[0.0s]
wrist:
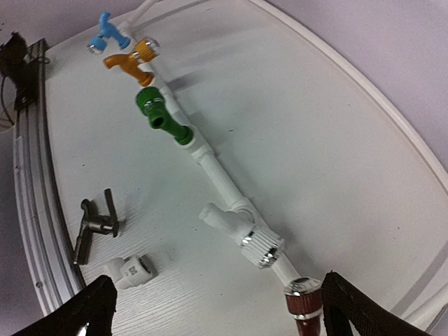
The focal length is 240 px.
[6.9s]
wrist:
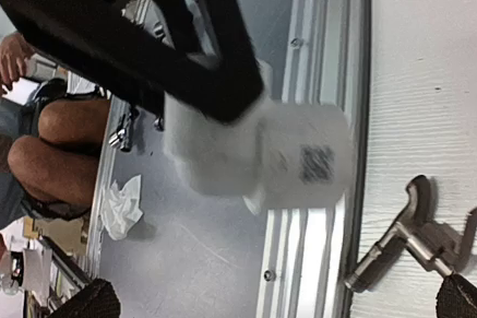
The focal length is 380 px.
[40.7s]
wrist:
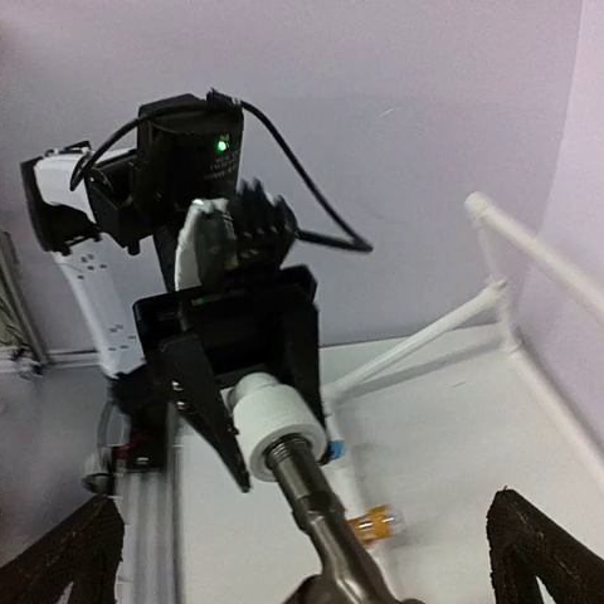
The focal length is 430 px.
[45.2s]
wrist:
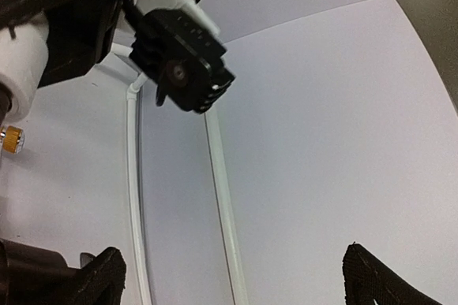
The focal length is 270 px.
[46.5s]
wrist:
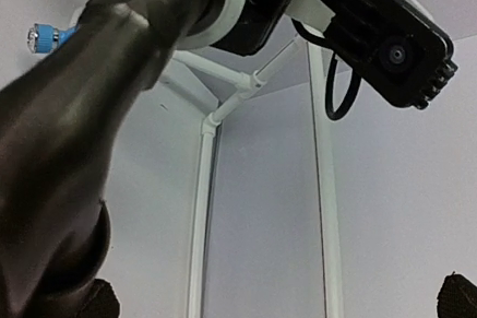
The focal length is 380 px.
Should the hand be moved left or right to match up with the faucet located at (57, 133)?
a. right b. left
b
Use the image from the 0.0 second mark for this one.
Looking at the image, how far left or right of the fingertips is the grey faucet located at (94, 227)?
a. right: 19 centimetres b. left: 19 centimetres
b
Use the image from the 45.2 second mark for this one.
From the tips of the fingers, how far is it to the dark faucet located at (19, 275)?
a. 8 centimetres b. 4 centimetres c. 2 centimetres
a
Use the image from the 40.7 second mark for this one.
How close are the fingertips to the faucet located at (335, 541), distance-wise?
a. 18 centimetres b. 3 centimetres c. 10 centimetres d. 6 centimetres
d
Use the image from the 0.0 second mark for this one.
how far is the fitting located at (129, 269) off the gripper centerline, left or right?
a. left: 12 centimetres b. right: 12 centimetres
a
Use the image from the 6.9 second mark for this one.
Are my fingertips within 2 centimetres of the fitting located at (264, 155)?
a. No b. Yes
a
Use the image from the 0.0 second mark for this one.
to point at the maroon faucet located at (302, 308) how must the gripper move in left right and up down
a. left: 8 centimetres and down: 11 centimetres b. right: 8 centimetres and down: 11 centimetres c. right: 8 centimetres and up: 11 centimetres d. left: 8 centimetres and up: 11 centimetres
b
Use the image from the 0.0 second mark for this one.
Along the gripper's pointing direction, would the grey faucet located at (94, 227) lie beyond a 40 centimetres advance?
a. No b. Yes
a
